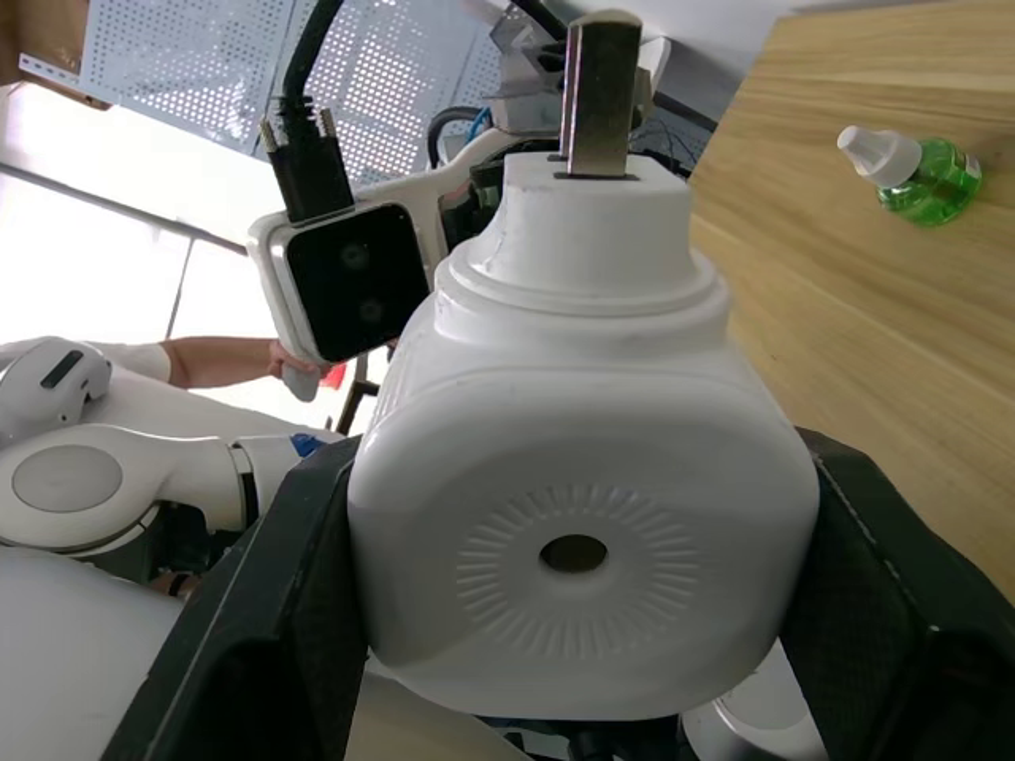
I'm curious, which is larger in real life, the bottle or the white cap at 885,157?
The bottle.
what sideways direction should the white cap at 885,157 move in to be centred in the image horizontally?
Left.
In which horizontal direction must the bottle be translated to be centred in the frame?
Left.
